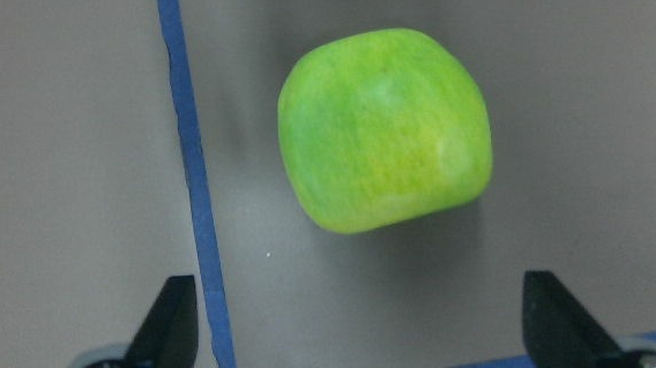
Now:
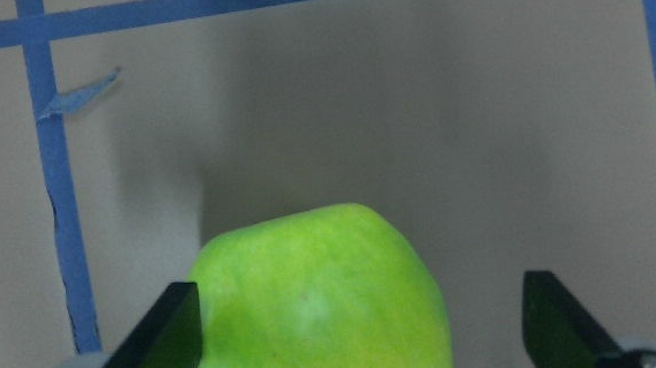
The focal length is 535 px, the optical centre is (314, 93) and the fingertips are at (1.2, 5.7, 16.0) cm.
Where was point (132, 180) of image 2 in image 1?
[230, 31]
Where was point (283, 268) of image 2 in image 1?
[366, 55]
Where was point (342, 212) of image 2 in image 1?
[406, 30]
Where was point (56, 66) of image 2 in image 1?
out of view
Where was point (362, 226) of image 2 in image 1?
[421, 36]
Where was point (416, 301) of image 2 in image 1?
[465, 83]
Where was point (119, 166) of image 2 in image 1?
[220, 20]
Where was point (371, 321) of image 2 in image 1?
[434, 88]
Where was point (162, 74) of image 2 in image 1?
out of view
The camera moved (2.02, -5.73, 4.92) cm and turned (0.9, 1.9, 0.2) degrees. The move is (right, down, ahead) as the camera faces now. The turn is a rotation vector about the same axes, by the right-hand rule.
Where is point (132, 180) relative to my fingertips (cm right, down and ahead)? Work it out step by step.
Same point in image 1: (230, 31)
Lens distortion: small
Corrected for the turn = (230, 31) rotated by (-0.9, -1.9, -0.2) degrees = (212, 39)
Parallax in y = 39 − 180 = -141 px
Pixels from centre = 39 − 93 = -54 px
Depth = (focal length × move down − pixels from centre × move ahead) / parallax = (535 × (-5.73) − (-54) × 4.92) / (-141) = (-3065.55 − (-265.68)) / (-141) = -2799.87 / (-141) = 19.9 cm
Right of the camera = (x − centre x) × depth / focal length = (132 − 314) × 19.9 / 535 = -6.8 cm
Down from the camera = (y − centre y) × depth / focal length = (180 − 93) × 19.9 / 535 = 3.2 cm
Offset = (right, down, depth) − fingertips = (-6.8, 3.2, 19.9) − (1.2, 5.7, 16.0) = (-8.0, -2.5, 3.9) cm
Would the fingertips close on that exact spot? no
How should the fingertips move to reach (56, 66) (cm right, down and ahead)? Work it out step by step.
Same point in image 1: out of view, so can't triangulate
Estimated depth ≈ 19.7 cm
Right of the camera = (x − centre x) × depth / focal length = (56 − 314) × 19.7 / 535 = -9.5 cm
Down from the camera = (y − centre y) × depth / focal length = (66 − 93) × 19.7 / 535 = -1.0 cm
Offset = (right, down, depth) − fingertips = (-9.5, -1.0, 19.7) − (1.2, 5.7, 16.0) = (-10.7, -6.7, 3.7) cm
Would the fingertips close on that exact spot? no
